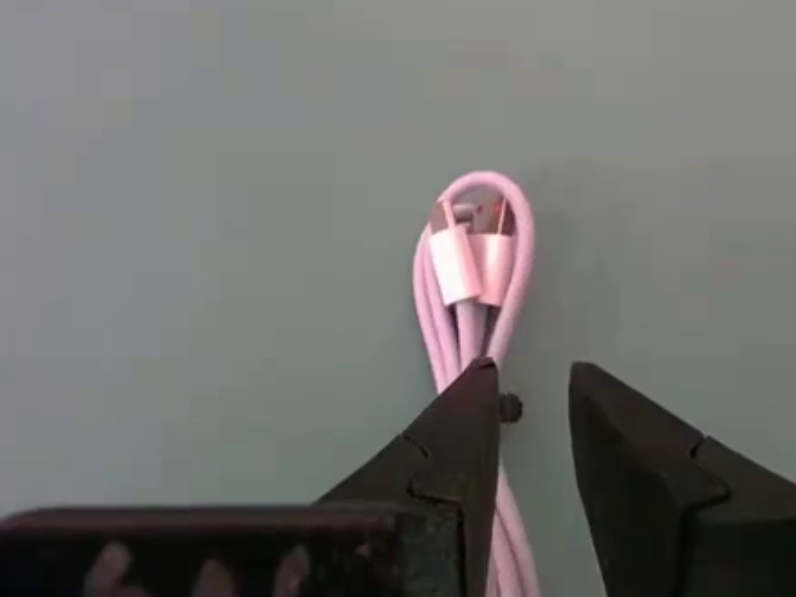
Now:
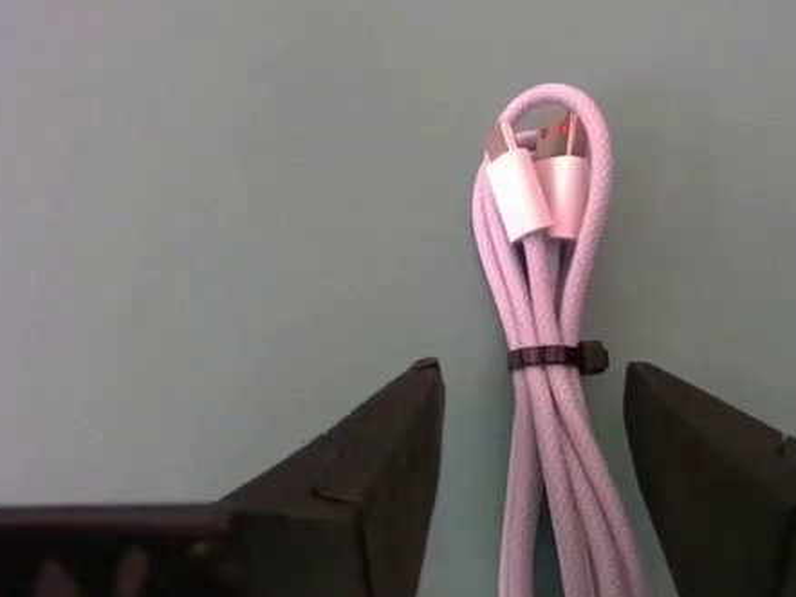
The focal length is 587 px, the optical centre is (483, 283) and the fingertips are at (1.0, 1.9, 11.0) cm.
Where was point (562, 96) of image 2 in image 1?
[495, 183]
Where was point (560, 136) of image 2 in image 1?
[493, 215]
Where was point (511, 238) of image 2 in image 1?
[445, 302]
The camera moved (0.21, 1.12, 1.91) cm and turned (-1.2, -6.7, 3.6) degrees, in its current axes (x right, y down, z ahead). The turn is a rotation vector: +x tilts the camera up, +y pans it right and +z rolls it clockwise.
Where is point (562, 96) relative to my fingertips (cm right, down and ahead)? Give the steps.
In image 1: (495, 183)
Lens distortion: small
Without the rotation = (495, 183) rotated by (1.2, 6.7, -3.6) degrees = (557, 167)
Shift in y = 167 - 96 = 71 px
Pixels from centre = 167 - 283 = -116 px
Depth = (focal length * move down - pixels from centre * move ahead) / shift = (587 * 1.12 - (-116) * 1.91) / 71 = (657.44 - (-221.56)) / 71 = 879 / 71 = 12.4 cm
Right of the camera = (x - centre x) * depth / focal length = (562 - 483) * 12.4 / 587 = 1.7 cm
Down from the camera = (y - centre y) * depth / focal length = (96 - 283) * 12.4 / 587 = -4.0 cm
Offset = (right, down, depth) - fingertips = (1.7, -4.0, 12.4) - (1.0, 1.9, 11.0) = (0.7, -5.9, 1.4) cm
Would the fingertips close on that exact spot? no
